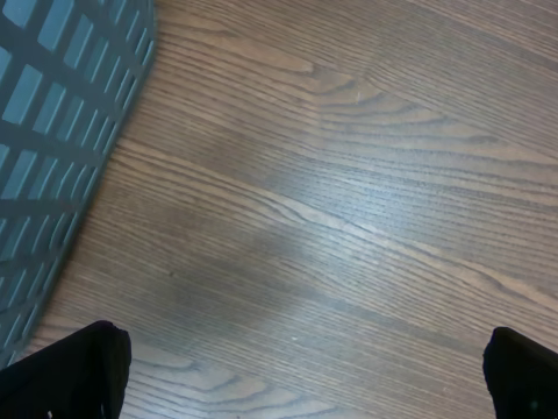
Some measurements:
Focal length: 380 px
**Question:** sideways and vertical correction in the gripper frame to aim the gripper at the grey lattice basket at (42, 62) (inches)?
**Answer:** left by 4.6 inches; up by 2.3 inches

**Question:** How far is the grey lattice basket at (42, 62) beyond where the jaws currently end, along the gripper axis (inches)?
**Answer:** 4.3 inches

